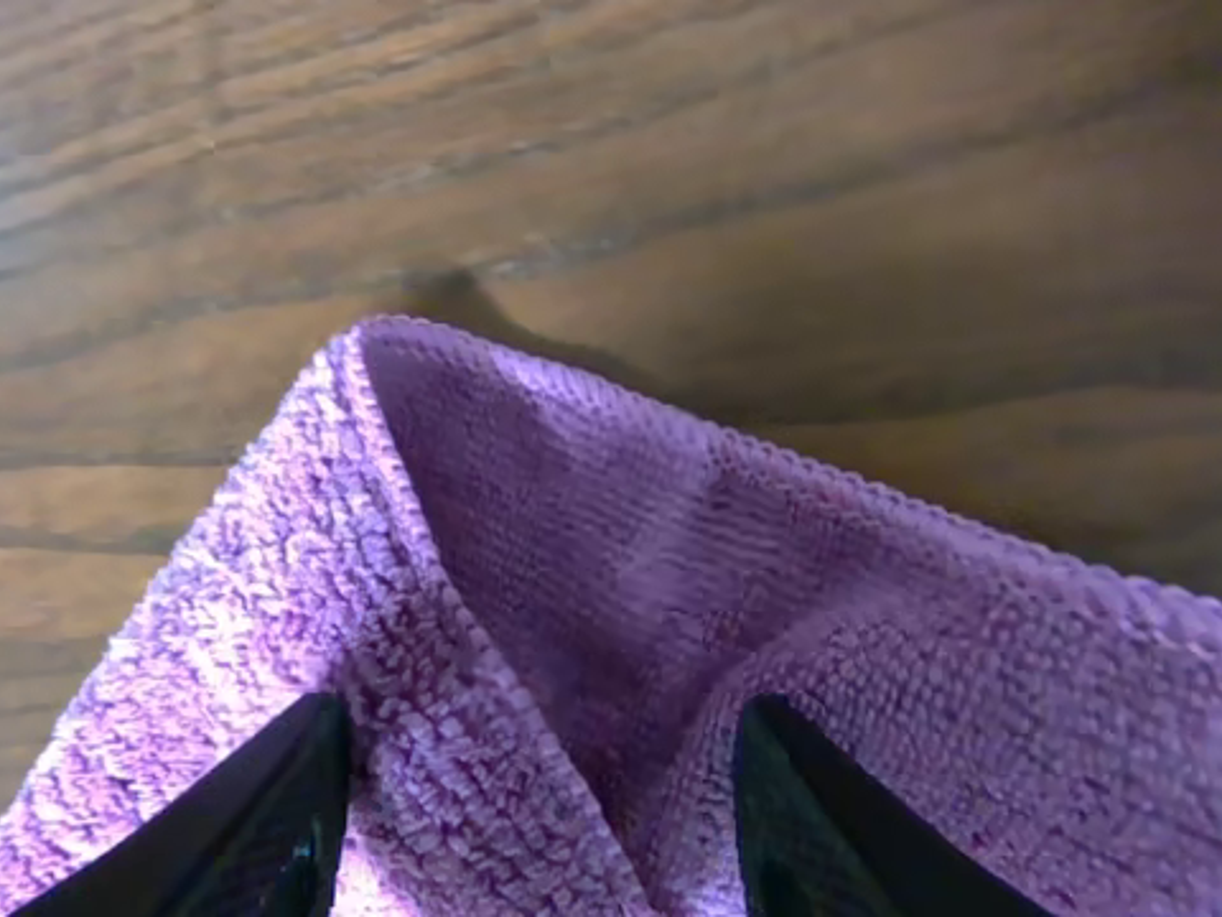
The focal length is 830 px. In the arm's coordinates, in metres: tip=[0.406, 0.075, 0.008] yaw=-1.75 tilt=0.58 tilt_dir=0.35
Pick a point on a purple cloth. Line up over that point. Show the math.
Purple cloth: pixel (497, 551)
Spot straight below the gripper: (530, 758)
Error right in the picture ≈ -0.007 m
Error up in the picture ≈ 0.023 m
Picture right, in the arm's axes = (cos(yaw), sin(yaw)) = (cos(-1.75), sin(-1.75)) = (-0.178, -0.984)
Picture up, in the arm's axes = (-sin(yaw), cos(yaw)) = (0.984, -0.178)
Move = error right * picture right + error up * picture up = -0.007 * (-0.178, -0.984) + 0.023 * (0.984, -0.178) = (0.024, 0.003) m
Goal = tip + move = (0.406, 0.075) + (0.024, 0.003) = (0.430, 0.078) m
Length of the move = sqrt(0.024^2 + 0.003^2) = 0.024 m
Lined up to begin with (within 0.02 m)? 0.024 >= 0.02, so no
